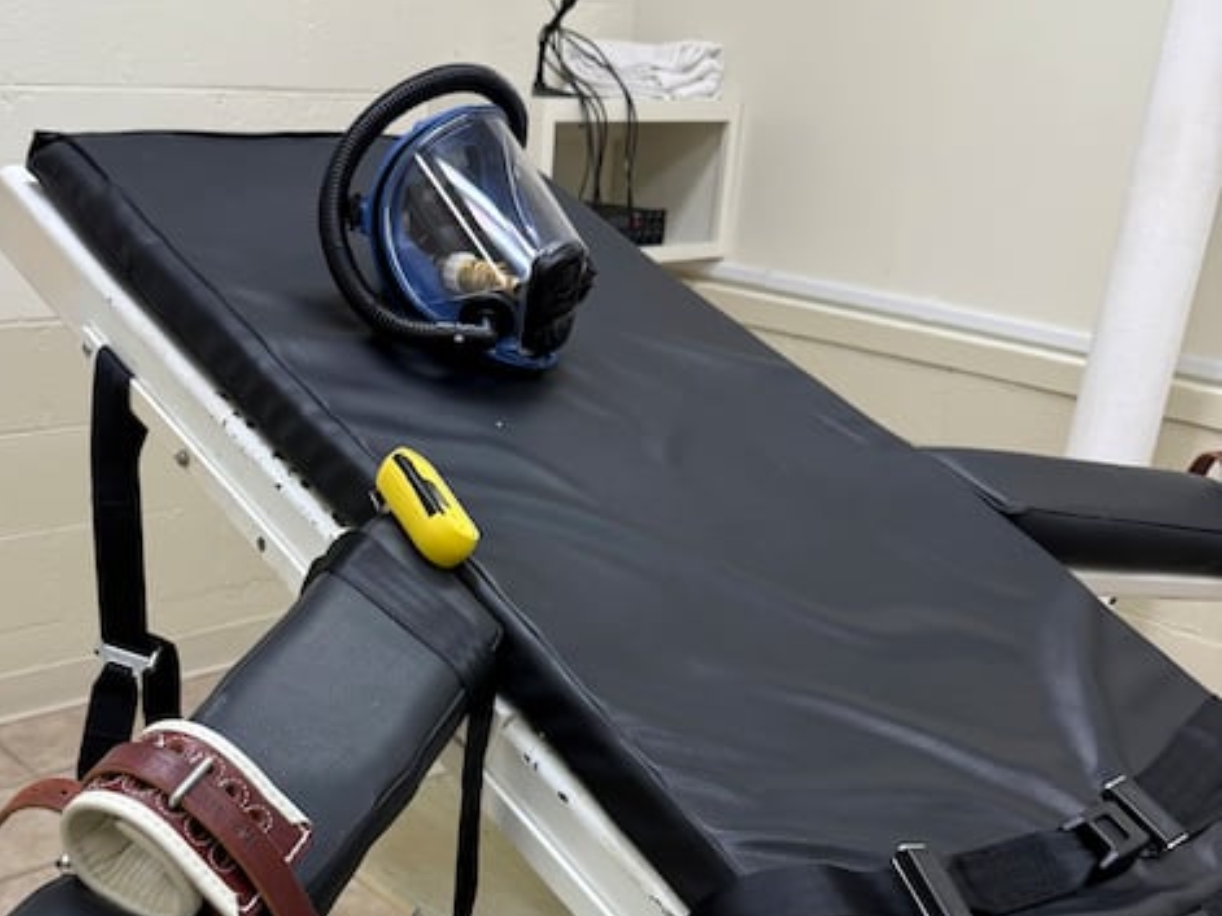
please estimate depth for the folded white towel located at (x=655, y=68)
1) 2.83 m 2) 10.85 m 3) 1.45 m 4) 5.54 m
1) 2.83 m
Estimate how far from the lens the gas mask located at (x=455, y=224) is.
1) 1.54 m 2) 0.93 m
1) 1.54 m
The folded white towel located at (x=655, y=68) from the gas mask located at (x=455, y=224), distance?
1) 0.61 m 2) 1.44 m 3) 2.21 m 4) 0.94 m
2) 1.44 m
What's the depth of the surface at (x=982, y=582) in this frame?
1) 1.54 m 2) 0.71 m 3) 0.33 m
1) 1.54 m
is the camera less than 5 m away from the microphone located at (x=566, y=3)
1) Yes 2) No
1) Yes
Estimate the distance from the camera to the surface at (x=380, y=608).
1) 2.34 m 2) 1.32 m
2) 1.32 m
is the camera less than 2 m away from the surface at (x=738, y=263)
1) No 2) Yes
1) No
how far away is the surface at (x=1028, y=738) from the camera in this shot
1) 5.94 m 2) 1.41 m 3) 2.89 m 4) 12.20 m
2) 1.41 m
